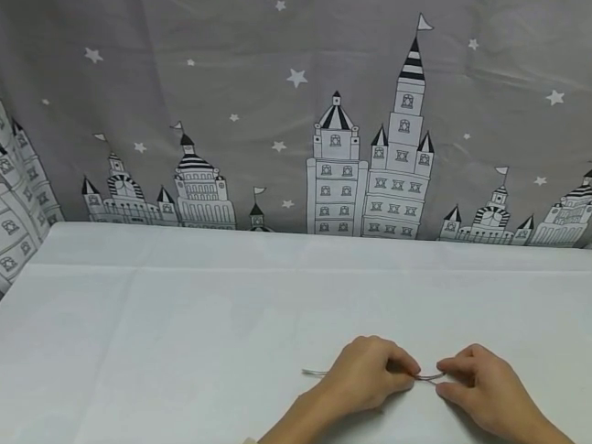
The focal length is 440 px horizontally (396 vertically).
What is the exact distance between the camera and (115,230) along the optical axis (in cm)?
71.5

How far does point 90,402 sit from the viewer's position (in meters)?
0.515

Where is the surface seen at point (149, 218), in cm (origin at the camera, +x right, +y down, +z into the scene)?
(-23.6, -0.7, 76.3)

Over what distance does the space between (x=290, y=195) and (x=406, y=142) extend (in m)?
0.203

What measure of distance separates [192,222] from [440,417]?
1.605 feet

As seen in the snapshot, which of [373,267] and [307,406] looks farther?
[373,267]

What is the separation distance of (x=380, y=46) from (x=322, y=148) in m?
0.177

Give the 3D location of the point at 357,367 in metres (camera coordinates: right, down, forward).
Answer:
(0.062, 0.162, 0.444)

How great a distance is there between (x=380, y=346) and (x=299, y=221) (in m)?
0.322

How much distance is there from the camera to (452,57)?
53.6cm

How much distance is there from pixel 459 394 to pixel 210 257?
389 millimetres

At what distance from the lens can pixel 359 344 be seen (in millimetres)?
478

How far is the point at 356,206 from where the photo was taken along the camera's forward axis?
0.720 metres

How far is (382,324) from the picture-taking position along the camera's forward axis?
0.570m

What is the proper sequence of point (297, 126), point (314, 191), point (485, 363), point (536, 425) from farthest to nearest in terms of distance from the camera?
point (314, 191) → point (297, 126) → point (485, 363) → point (536, 425)

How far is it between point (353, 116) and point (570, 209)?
37.1cm

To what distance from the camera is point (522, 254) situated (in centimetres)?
63.9

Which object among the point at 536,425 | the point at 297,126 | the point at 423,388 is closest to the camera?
the point at 536,425

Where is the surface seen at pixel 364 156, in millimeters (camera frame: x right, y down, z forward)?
(103, -110, 652)

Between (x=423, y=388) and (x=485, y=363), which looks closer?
(x=485, y=363)

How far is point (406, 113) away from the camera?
0.596 meters

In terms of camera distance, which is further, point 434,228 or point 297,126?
point 434,228

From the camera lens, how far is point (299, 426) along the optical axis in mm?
415
